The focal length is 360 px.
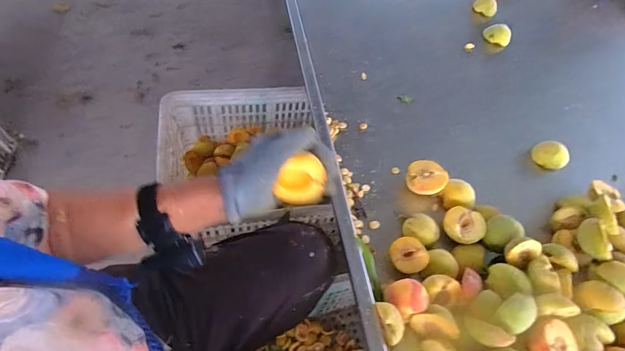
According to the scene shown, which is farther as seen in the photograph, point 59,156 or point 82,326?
point 59,156

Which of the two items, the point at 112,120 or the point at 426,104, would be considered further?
the point at 112,120

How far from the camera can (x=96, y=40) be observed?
53.92 inches

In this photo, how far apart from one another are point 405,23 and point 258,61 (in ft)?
2.005

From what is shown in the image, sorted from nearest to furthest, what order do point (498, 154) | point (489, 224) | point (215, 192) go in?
point (215, 192) → point (489, 224) → point (498, 154)

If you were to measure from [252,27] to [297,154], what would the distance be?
4.002 feet

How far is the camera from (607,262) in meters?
0.547

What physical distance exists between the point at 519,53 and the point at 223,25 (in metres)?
1.136

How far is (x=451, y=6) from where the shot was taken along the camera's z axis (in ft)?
3.215

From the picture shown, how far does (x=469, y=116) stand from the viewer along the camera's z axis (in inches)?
29.66

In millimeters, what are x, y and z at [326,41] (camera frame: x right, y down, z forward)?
(31, -306, 819)

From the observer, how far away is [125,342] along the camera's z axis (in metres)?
0.297

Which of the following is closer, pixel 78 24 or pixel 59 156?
pixel 59 156

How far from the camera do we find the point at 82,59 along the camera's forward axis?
1.276 m

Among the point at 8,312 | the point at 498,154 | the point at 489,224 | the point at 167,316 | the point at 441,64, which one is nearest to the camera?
the point at 8,312

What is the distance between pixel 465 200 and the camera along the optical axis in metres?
0.608

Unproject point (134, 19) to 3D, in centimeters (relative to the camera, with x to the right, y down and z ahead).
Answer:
(-75.4, -66.0, 148.7)

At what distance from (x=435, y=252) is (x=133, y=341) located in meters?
0.427

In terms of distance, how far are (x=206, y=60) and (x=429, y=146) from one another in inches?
38.19

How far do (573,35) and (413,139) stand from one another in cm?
61.9

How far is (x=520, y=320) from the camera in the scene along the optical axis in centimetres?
45.6

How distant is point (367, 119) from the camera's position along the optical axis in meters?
0.717

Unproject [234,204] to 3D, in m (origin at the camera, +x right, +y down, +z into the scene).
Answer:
(-0.089, 0.033, 0.399)
